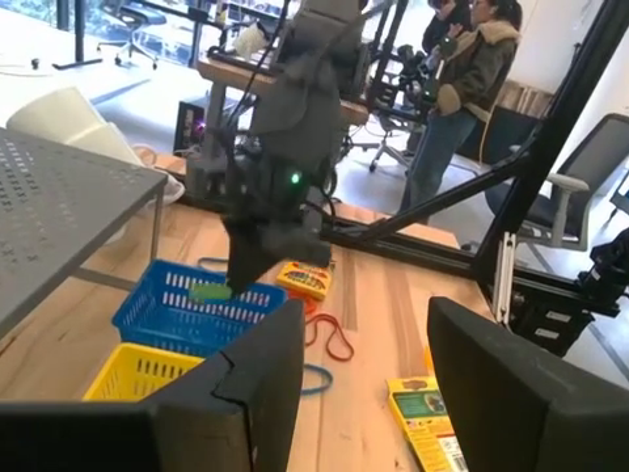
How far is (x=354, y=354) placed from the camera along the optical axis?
50.9 centimetres

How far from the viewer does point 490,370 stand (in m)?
0.072

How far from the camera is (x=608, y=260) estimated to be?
2.436 ft

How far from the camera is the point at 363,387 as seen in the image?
468 millimetres

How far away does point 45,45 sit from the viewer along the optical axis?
154.70 inches

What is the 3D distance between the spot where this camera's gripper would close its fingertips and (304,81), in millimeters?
243

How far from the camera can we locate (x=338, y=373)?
0.477 m

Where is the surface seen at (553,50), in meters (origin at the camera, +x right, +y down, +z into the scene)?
(2.144, -1.662, 3.692)

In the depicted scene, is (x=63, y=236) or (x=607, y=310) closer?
(x=63, y=236)

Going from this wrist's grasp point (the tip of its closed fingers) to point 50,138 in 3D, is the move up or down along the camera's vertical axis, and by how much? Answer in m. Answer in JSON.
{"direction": "up", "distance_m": 0.127}

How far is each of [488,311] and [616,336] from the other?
8.251 ft

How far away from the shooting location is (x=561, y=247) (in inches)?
88.96

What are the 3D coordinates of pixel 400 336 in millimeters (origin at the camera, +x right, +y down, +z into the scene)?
(115, 134, 563)

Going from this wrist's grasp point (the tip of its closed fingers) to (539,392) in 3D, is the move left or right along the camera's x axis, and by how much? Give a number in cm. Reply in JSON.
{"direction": "right", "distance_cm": 1.8}

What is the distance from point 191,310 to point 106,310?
8.9cm

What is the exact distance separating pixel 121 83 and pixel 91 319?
397.2cm

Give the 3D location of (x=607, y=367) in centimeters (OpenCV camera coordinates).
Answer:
(159.8, 71.8, 221.7)

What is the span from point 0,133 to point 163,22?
3.932 meters

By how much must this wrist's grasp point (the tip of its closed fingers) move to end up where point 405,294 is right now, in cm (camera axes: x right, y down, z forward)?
(12.8, 7.1, 54.9)

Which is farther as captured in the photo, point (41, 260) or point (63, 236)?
point (63, 236)

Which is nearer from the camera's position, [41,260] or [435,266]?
[41,260]

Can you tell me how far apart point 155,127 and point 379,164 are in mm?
1849

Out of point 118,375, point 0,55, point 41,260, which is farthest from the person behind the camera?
point 0,55

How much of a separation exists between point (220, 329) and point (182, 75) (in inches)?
156.37

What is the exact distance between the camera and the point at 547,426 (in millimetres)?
57

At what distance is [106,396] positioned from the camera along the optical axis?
337 mm

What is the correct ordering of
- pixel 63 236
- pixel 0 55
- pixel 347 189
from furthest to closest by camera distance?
pixel 0 55
pixel 347 189
pixel 63 236
